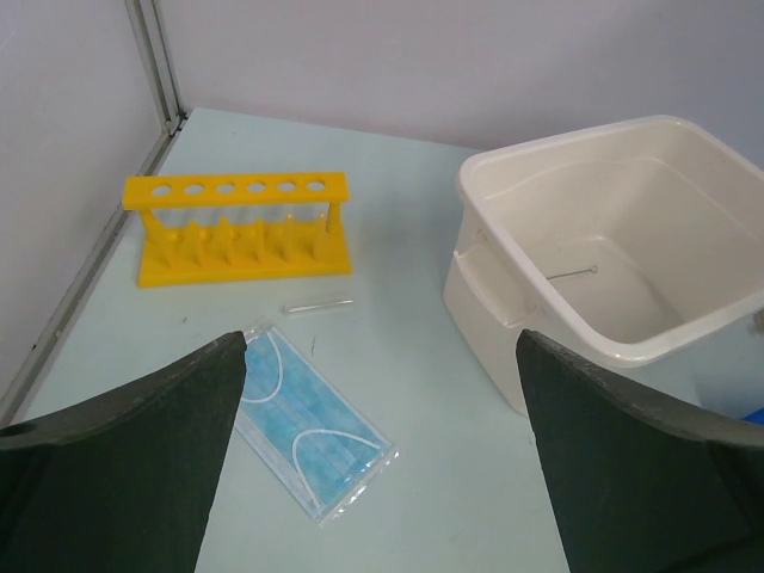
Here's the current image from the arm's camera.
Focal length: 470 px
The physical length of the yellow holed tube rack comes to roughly 0.21 m.
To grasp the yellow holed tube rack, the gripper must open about 0.12 m.
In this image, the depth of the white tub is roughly 0.58 m.
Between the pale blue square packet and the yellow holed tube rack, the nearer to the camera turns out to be the pale blue square packet.
